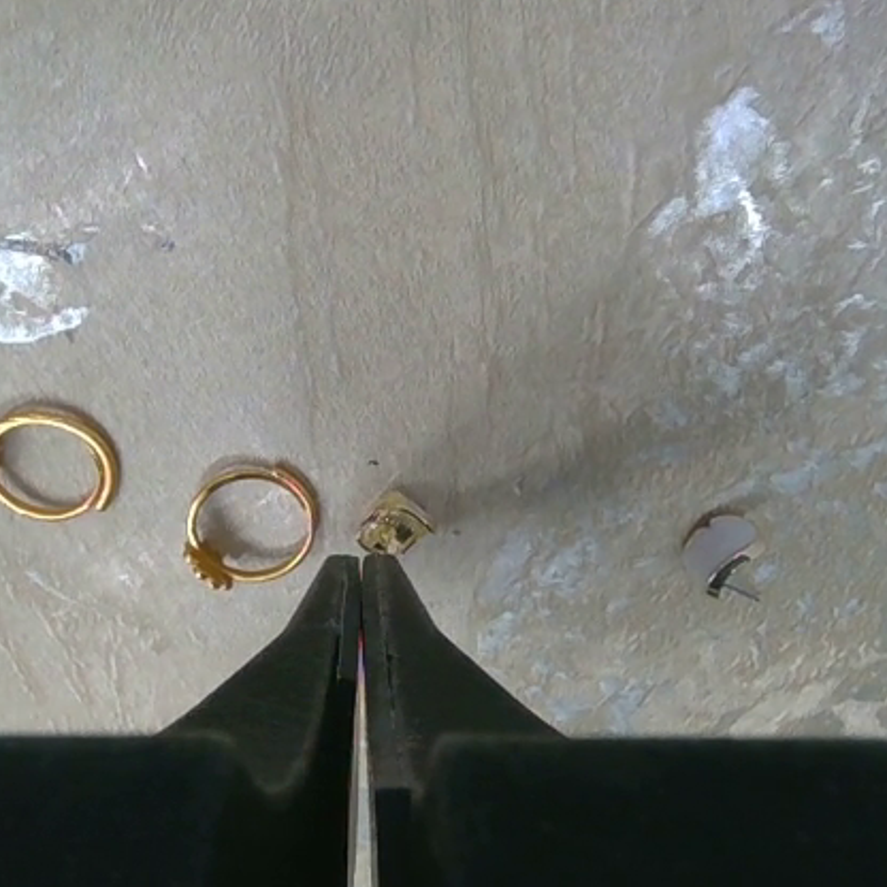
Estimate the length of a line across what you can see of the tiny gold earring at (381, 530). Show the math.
Actual size ≈ 1.3 cm
Edges: (359, 545), (420, 505)
Size in pixels = √((420 − 359)² + (545 − 505)²) = 73 px
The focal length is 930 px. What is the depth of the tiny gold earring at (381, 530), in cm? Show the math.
Depth = focal length × actual size ÷ size in pixels = 930 × 1.3 ÷ 73 = 16.6 cm
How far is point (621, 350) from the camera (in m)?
0.139
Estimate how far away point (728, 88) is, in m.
0.119
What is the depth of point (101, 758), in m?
0.033
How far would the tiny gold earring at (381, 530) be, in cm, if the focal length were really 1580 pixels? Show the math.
Depth = focal length × actual size ÷ size in pixels = 1580 × 1.3 ÷ 73 = 28.1 cm
